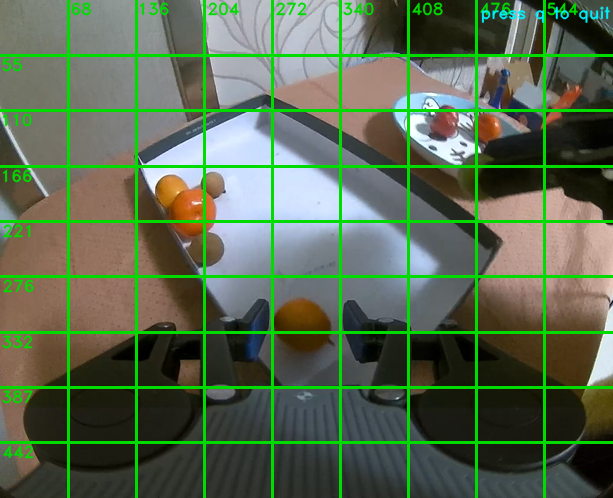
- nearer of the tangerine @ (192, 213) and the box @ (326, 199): the tangerine
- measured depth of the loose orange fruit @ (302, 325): 149 mm
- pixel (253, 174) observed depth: 280 mm
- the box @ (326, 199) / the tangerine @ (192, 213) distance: 116 mm
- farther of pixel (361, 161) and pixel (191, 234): pixel (361, 161)
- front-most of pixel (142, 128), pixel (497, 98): pixel (142, 128)
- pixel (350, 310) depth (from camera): 136 mm
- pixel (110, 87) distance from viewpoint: 300 mm
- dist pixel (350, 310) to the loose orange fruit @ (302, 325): 29 mm
